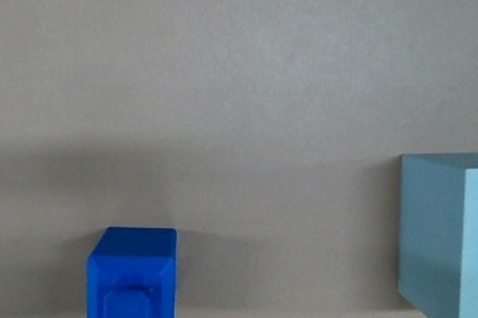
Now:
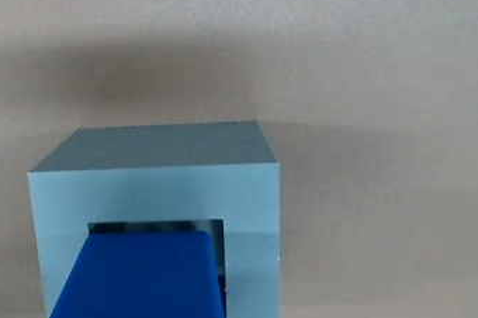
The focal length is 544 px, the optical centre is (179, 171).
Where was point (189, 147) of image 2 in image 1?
out of view
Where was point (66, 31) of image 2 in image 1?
[402, 78]
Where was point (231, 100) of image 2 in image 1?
out of view
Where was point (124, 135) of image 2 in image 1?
[460, 157]
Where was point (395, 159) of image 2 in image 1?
out of view
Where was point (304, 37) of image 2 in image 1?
out of view
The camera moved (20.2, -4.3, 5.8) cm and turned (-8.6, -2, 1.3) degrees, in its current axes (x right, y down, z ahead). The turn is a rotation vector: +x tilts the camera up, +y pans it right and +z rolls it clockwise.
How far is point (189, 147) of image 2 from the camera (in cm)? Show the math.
Match in image 1: out of view, so can't triangulate
Estimated depth ≈ 22.1 cm
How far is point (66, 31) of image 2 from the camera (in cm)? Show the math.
Match in image 1: (402, 78)
Lens distortion: small
Corrected for the turn = (402, 78) rotated by (8.6, 2, -1.3) degrees = (431, -17)
Disparity in x = 431 - 66 = 365 px
Pixels from centre = 431 - 179 = 252 px
Depth = (focal length · move right - pixels from centre · move ahead) / disparity = (544 · 20.2 - 252 · 5.8) / 365 = (10988.8 - 1461.6) / 365 = 9527.2 / 365 = 26.1 cm
